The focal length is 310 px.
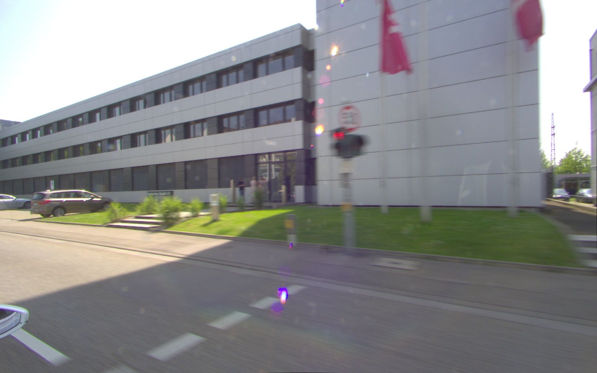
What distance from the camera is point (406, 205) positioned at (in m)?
13.4

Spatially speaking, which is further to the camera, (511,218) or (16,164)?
(16,164)

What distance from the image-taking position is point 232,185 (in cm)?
2013

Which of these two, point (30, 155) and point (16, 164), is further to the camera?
point (16, 164)

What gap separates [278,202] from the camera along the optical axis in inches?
826

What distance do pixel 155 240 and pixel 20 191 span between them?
52.0 meters

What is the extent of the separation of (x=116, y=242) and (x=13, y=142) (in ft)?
177

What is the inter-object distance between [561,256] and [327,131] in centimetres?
1122

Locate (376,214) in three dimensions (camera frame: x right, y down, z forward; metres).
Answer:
(2.81, 0.76, 11.10)

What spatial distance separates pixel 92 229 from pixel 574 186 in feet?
191

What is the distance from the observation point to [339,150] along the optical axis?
6642 millimetres

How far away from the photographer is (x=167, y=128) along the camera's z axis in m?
27.3

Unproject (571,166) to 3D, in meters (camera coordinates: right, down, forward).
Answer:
(41.12, -3.79, 46.06)

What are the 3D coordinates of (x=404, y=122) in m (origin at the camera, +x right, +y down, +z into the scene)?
(4.64, -2.95, 13.44)

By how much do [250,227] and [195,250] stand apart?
224 cm

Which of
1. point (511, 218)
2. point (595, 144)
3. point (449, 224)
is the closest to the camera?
point (449, 224)

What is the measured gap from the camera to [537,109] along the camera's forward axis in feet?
36.1

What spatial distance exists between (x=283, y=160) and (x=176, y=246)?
17.0 meters

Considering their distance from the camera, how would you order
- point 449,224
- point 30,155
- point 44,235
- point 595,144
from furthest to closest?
1. point 30,155
2. point 595,144
3. point 44,235
4. point 449,224

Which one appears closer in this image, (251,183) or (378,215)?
(378,215)

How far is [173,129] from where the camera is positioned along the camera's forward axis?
29780mm

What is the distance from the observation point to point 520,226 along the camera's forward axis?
7.41m

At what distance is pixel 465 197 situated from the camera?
12223 millimetres
